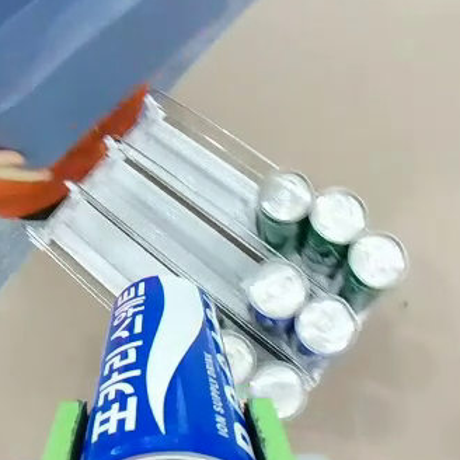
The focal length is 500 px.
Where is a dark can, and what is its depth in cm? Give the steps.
Pixel: (286, 192)
Edges: (258, 203), (305, 217)
Span in pixels = sqrt((305 - 258)^2 + (217 - 203)^2) = 49 px
Real span: about 4.5 cm
Depth = focal length * real span / span in pixels = 500 * 4.5 / 49 = 45.9 cm
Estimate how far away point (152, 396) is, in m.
0.126
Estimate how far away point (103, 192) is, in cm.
63.5
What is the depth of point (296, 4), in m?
0.667
